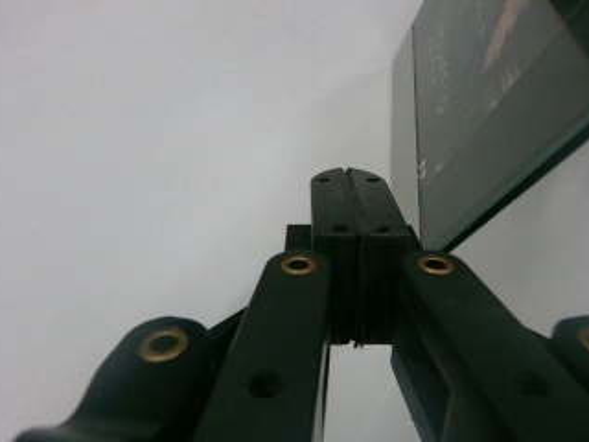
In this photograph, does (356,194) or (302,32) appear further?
(302,32)

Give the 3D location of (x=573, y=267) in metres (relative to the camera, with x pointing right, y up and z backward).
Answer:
(0.131, -0.022, -0.179)

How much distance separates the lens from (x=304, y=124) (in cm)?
23.6

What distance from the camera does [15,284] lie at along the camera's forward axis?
191mm

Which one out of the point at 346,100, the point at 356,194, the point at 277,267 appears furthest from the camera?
the point at 346,100

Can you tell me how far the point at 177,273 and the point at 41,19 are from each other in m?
0.25

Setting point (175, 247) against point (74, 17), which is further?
point (74, 17)

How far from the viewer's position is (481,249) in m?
0.19

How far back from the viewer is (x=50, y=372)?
6.64 inches

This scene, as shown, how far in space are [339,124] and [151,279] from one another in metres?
0.13

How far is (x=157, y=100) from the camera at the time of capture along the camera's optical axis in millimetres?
254

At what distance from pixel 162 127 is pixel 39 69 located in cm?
11.0

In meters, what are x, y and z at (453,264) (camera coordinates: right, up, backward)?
(0.031, -0.008, -0.076)

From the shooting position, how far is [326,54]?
0.27m

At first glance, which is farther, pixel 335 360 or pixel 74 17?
pixel 74 17

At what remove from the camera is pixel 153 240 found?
0.655 ft

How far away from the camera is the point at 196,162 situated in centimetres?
22.4

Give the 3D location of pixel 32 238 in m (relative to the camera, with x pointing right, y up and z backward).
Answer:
(-0.129, -0.009, -0.204)

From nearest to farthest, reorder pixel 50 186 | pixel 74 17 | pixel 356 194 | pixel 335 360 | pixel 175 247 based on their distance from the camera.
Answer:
pixel 356 194
pixel 335 360
pixel 175 247
pixel 50 186
pixel 74 17

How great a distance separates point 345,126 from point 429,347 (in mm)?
187

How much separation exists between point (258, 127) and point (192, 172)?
47mm

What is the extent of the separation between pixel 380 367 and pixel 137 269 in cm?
11.9

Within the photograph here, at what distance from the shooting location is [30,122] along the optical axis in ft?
0.82
